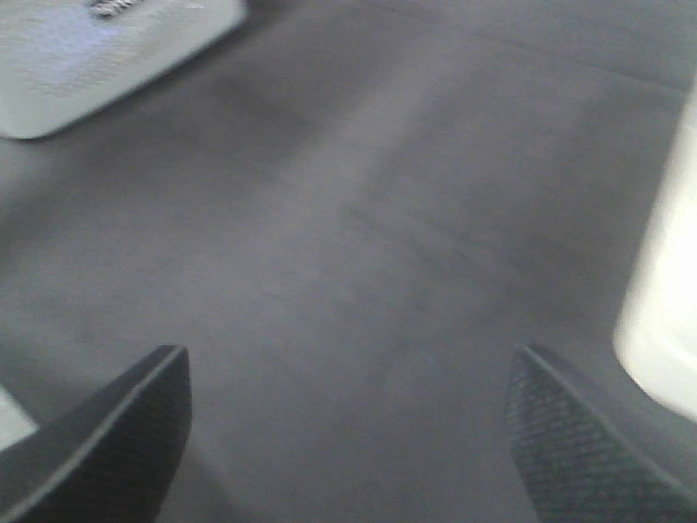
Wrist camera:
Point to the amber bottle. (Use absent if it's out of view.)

absent

Can the camera see the black table covering right now? Return a boolean.

true

